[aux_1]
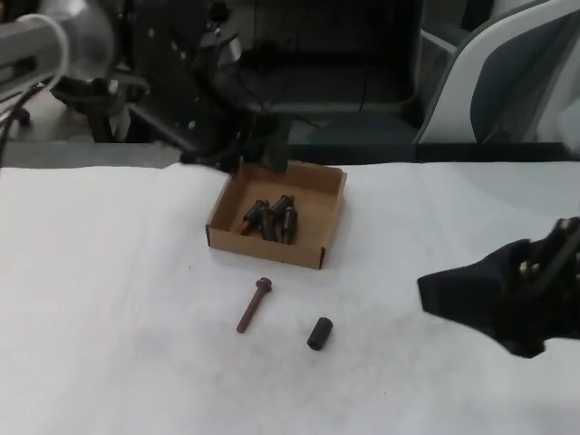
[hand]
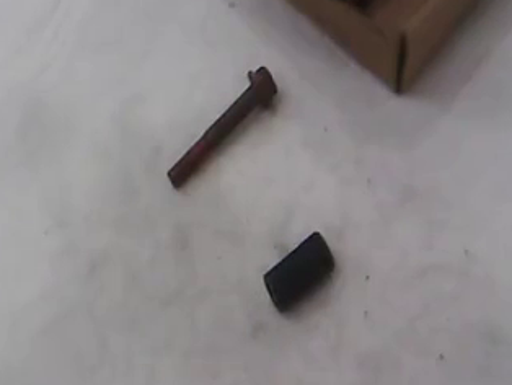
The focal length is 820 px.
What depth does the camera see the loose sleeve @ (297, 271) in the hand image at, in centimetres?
35.4 cm
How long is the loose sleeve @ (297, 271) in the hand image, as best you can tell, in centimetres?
3.3 cm
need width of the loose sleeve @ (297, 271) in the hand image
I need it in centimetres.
2.0 cm
